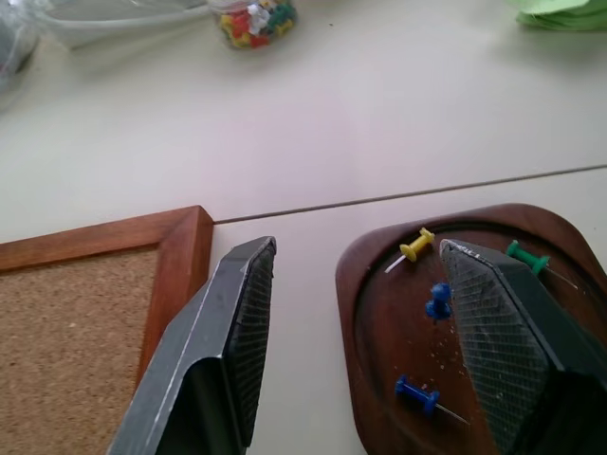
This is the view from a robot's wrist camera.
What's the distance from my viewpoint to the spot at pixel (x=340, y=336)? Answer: 17.7 cm
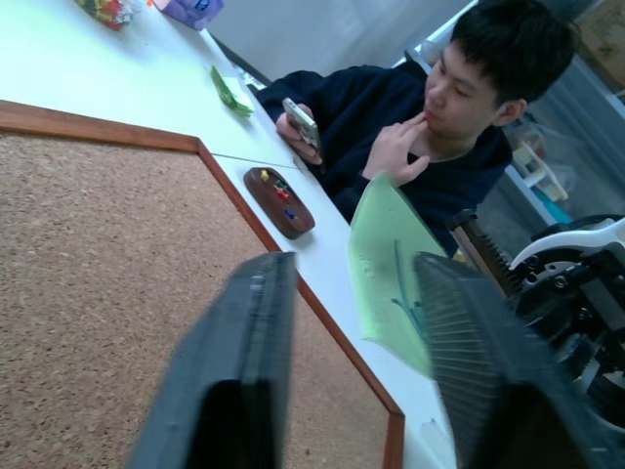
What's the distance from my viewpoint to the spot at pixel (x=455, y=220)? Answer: 18.9 cm
